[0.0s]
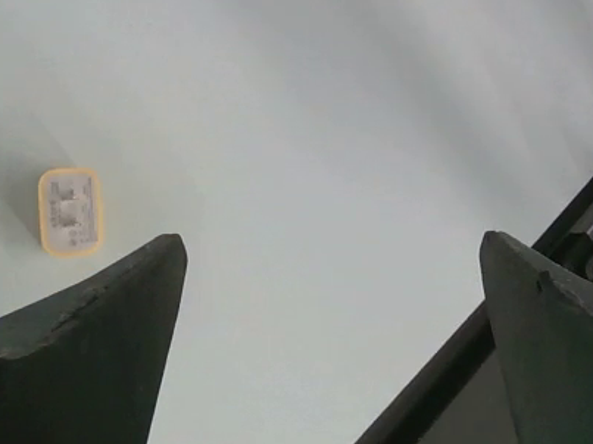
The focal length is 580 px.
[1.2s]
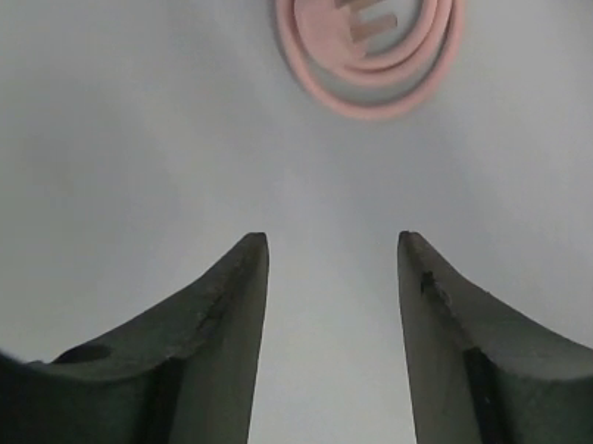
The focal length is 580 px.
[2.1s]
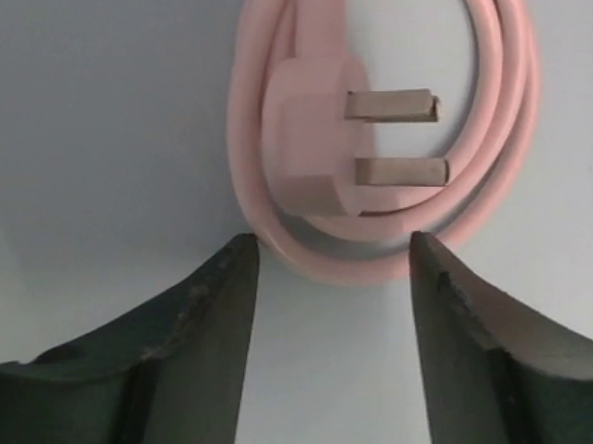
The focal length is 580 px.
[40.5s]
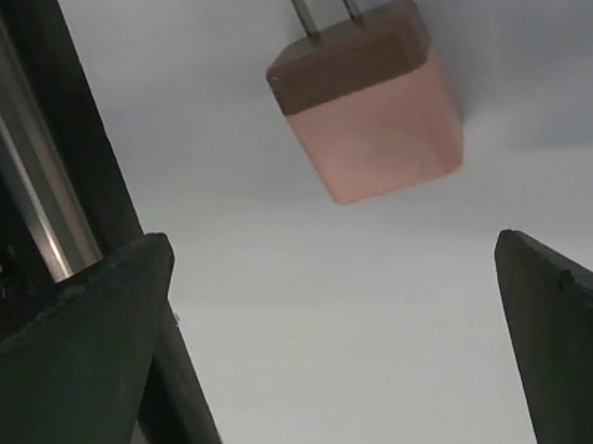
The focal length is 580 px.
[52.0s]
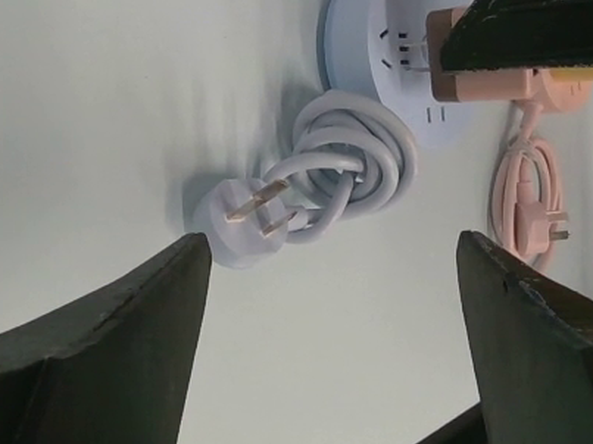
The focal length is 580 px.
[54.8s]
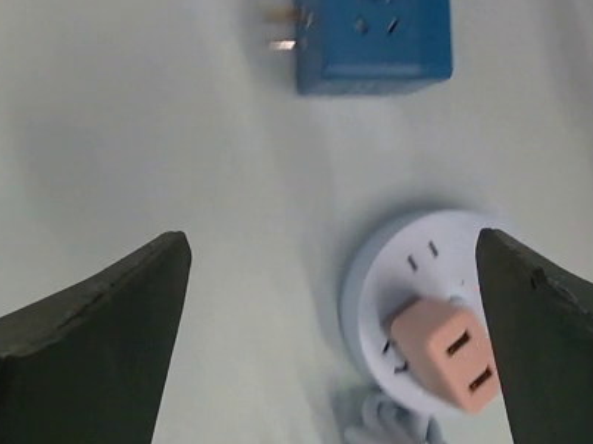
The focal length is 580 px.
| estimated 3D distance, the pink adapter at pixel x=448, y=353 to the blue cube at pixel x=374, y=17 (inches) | 5.6 |
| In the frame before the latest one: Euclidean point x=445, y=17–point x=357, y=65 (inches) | 1.8 |
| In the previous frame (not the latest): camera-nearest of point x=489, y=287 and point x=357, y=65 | point x=489, y=287 |
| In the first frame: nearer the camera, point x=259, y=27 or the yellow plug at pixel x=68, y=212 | yellow plug at pixel x=68, y=212 |
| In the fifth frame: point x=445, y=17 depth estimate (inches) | 9.5 |
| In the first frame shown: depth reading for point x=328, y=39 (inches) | 15.3 |
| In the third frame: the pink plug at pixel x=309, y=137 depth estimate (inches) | 4.8 |
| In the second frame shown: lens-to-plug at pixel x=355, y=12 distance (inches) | 9.6 |
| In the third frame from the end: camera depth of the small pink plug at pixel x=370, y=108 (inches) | 5.7 |
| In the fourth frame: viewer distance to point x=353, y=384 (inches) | 9.5 |
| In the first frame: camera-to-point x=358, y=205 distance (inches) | 15.6 |
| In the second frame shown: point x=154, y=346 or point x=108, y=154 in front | point x=154, y=346 |
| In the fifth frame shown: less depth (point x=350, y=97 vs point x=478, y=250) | point x=478, y=250 |
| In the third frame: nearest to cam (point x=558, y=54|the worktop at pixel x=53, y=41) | worktop at pixel x=53, y=41 |
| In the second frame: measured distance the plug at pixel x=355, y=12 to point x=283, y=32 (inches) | 1.3 |
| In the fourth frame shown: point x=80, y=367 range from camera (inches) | 4.1 |
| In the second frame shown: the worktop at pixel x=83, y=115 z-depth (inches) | 9.4 |
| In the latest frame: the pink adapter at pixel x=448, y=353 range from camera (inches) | 9.2 |
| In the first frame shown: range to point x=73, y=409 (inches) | 3.6 |
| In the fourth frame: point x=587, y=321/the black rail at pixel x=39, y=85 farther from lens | black rail at pixel x=39, y=85 |
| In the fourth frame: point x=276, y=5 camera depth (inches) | 6.5 |
